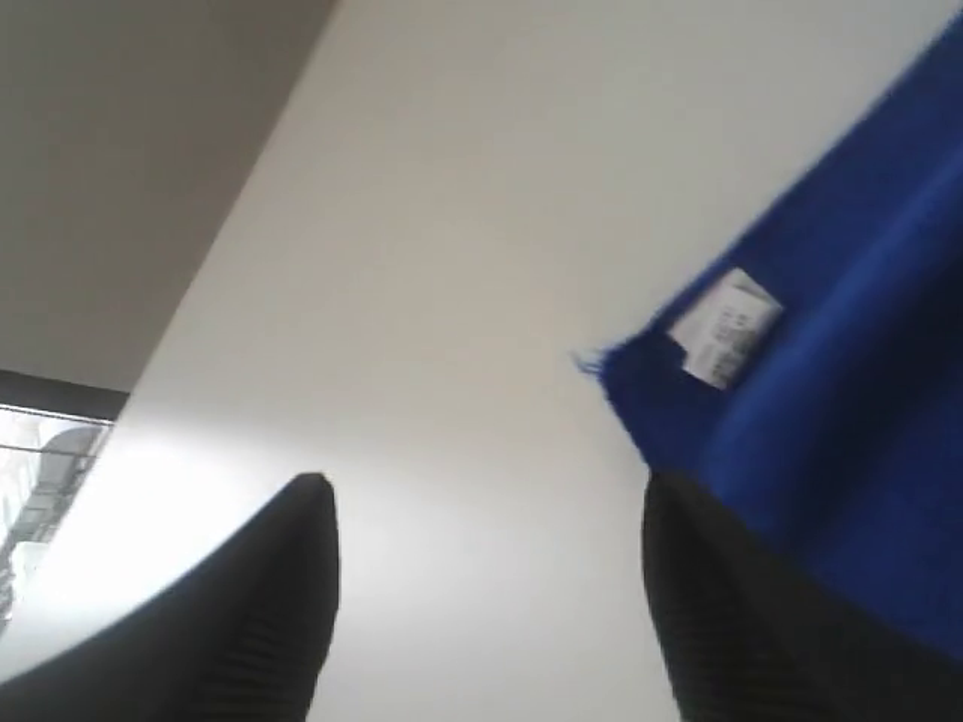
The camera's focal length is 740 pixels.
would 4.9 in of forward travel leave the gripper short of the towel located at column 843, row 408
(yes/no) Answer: No
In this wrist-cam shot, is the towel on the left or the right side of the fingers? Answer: Right
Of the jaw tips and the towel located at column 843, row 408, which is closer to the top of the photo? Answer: The towel located at column 843, row 408
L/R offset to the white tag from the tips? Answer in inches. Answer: Right by 2.5 in
